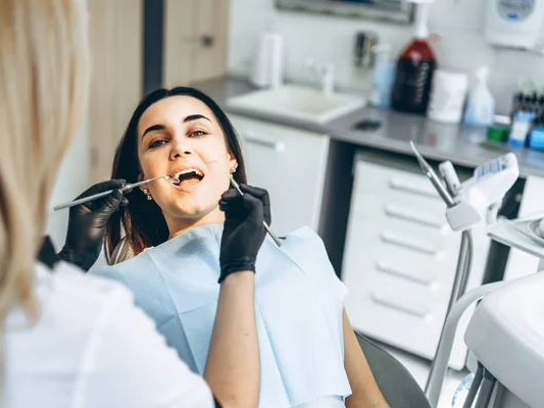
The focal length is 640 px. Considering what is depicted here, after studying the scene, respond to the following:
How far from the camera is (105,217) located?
3.78 ft

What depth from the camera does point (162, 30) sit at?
305cm

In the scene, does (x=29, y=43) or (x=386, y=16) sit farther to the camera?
(x=386, y=16)

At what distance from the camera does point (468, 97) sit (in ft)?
8.56

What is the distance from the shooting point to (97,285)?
74 cm

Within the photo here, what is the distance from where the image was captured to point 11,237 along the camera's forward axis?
0.67 meters

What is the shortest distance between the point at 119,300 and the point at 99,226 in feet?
1.48

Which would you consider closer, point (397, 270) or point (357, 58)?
point (397, 270)

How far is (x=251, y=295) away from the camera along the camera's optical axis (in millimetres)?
991

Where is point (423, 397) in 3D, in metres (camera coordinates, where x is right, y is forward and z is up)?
(0.31, 1.30, -0.39)

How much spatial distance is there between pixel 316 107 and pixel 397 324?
1.02 meters

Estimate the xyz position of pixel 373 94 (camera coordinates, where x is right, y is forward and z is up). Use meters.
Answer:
(0.44, 2.75, 0.47)

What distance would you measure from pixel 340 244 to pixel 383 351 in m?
1.22

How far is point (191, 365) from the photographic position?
41.6 inches

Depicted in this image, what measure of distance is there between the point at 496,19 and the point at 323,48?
802 millimetres

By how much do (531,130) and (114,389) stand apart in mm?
2005

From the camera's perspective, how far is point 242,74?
3.14 meters

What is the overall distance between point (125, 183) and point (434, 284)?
1446 mm

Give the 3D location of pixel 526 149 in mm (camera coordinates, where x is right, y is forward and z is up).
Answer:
(899, 2253, 193)

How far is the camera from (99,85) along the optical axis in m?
3.11

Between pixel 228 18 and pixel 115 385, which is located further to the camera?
pixel 228 18

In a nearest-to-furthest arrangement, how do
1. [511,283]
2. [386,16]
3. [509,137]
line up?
[511,283], [509,137], [386,16]

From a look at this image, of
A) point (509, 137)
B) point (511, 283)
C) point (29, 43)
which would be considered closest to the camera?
point (29, 43)
